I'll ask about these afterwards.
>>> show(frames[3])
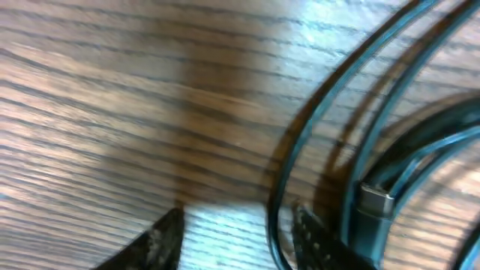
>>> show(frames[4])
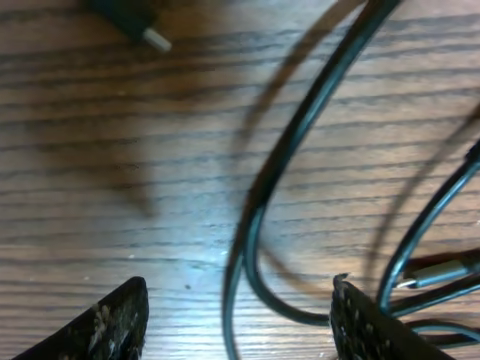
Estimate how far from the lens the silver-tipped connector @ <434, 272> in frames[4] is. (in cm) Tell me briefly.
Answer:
Close to 13.3 centimetres.
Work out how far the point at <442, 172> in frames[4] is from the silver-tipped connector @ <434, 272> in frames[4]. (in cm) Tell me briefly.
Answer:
Somewhere around 4.4 centimetres.
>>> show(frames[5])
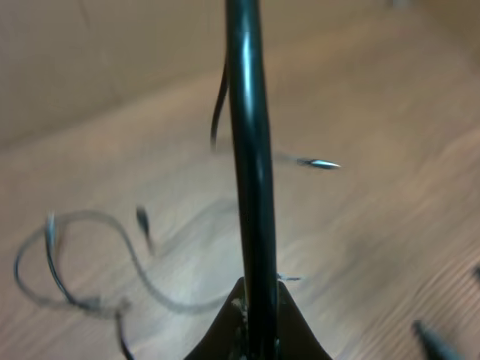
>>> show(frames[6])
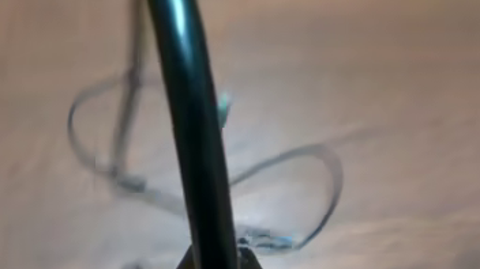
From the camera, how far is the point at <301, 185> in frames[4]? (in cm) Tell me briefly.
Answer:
11.3 centimetres from the camera.
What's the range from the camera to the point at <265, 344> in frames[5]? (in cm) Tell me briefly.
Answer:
6.9 centimetres from the camera.
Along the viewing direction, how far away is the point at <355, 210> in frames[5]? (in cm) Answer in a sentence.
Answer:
Its depth is about 55.4 centimetres.
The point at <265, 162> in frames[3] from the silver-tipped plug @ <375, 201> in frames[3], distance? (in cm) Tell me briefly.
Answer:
approx 4.2 centimetres
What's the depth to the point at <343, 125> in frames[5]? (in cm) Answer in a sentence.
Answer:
The point at <343, 125> in frames[5] sits about 62.5 centimetres away.
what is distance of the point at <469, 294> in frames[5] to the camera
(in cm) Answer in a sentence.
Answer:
The depth is 50.7 centimetres.
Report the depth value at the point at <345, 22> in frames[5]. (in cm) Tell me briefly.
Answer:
Somewhere near 74.4 centimetres.
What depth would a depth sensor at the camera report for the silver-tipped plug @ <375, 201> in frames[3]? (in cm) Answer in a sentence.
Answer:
Its depth is about 8.7 centimetres.
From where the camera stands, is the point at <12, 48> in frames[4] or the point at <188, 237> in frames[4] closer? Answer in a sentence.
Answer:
The point at <12, 48> in frames[4] is the nearer one.
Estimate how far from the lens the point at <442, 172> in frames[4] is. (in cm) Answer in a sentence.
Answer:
It's roughly 11.8 centimetres from the lens.
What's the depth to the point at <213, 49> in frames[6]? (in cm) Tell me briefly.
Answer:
58.9 centimetres from the camera.
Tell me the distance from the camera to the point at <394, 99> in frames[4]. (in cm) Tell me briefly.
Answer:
Maybe 10.4 centimetres.
